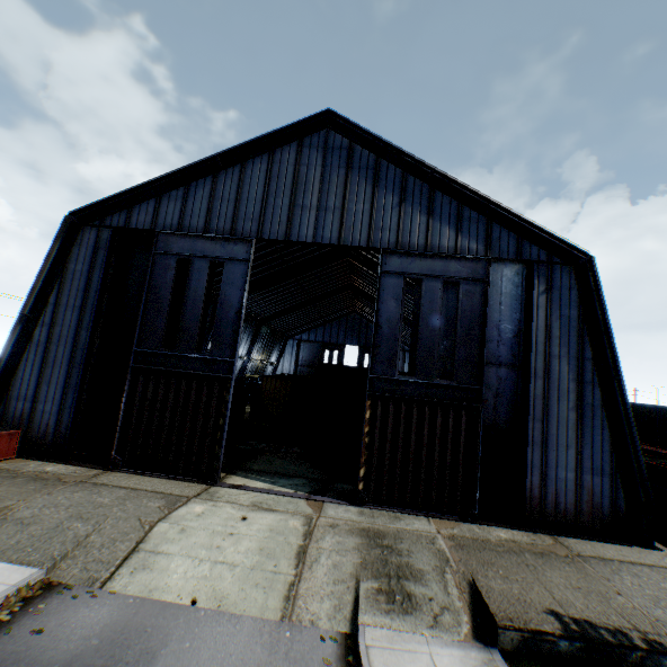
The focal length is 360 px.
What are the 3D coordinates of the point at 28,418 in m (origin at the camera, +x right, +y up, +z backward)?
(-13.36, -3.68, -16.09)

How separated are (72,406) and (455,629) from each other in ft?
54.1

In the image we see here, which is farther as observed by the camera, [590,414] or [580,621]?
[590,414]

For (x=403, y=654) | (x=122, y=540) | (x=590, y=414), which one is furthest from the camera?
(x=590, y=414)

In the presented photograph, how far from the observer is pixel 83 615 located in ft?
25.7

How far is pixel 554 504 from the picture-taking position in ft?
45.4

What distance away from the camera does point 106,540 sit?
33.4 feet

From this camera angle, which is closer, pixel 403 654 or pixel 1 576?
pixel 403 654

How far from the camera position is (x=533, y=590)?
9.38 m

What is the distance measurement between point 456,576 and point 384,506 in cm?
455

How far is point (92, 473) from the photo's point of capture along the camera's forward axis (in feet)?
47.8

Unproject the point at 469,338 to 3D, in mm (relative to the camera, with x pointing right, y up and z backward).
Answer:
(5577, -165, -14726)

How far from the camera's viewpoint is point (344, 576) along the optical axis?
9611 millimetres

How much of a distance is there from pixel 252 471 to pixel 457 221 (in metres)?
14.8

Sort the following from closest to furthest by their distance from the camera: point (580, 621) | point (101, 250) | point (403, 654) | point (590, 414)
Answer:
point (403, 654) → point (580, 621) → point (590, 414) → point (101, 250)

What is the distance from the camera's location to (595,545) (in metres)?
12.8

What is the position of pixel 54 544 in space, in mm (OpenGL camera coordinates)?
(-7353, -5544, -9753)

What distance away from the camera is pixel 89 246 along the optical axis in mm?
16897

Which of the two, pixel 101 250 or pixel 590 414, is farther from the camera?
pixel 101 250

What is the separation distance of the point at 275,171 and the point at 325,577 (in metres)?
15.7

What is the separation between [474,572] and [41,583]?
1082 centimetres

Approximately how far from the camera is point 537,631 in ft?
25.8

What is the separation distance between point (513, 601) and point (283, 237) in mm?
14637
